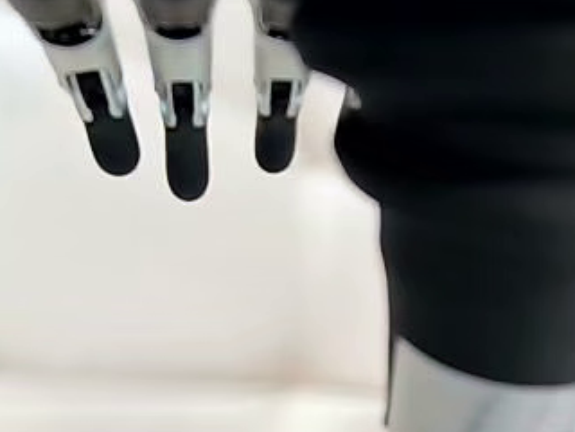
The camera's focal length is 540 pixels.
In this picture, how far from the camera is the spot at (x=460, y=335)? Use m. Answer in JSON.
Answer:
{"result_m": 0.065}
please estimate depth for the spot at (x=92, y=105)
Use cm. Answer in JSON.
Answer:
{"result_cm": 15.4}
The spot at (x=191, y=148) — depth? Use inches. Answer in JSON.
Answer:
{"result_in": 6.7}
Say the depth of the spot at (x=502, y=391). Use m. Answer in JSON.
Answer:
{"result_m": 0.065}
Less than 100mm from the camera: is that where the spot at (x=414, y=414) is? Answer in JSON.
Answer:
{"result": true}
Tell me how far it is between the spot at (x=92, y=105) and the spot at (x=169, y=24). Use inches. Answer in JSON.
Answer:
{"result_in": 1.9}
